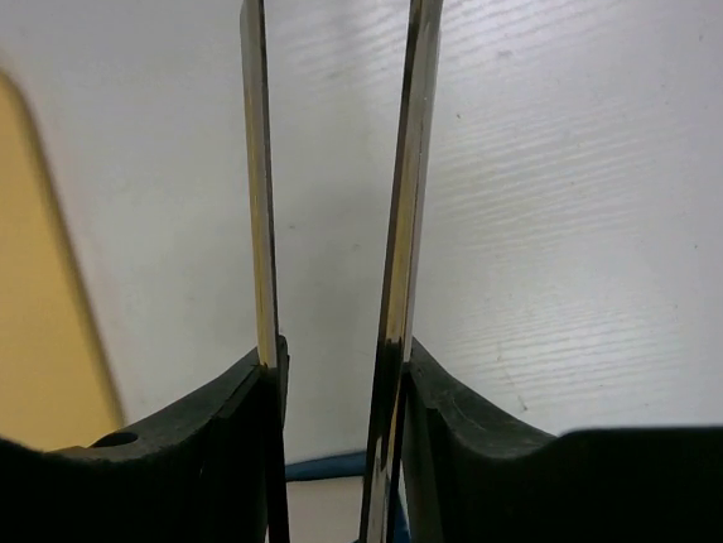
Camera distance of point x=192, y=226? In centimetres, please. about 23.3 centimetres
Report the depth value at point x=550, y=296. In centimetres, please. about 23.0 centimetres
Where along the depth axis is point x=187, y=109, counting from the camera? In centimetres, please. about 21.9 centimetres
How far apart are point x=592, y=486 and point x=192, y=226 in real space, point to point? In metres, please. about 0.225 metres
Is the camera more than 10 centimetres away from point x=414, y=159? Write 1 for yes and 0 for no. 1
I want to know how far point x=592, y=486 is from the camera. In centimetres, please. about 3.1 centimetres
